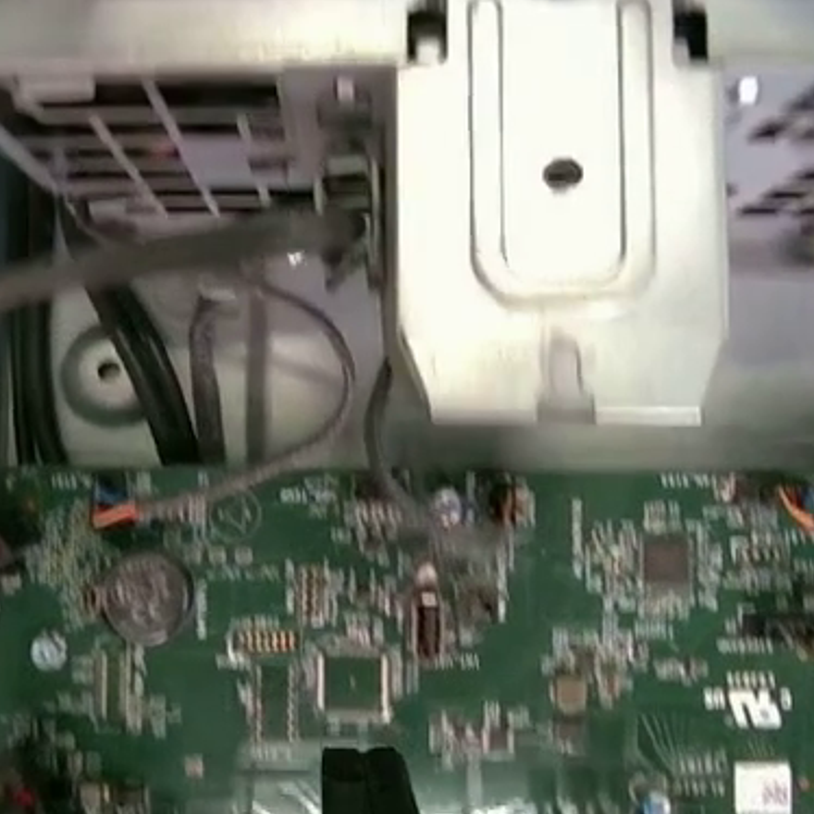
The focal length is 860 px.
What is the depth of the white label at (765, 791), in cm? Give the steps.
Actual span: about 1.3 cm
Opposite edges: (734, 791), (791, 791)
Span in the image = 791 - 734 = 57 px
Depth = focal length * actual span / span in the image = 860 * 1.3 / 57 = 19.6 cm
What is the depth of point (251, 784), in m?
0.202
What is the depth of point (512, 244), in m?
0.124
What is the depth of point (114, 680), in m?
0.204
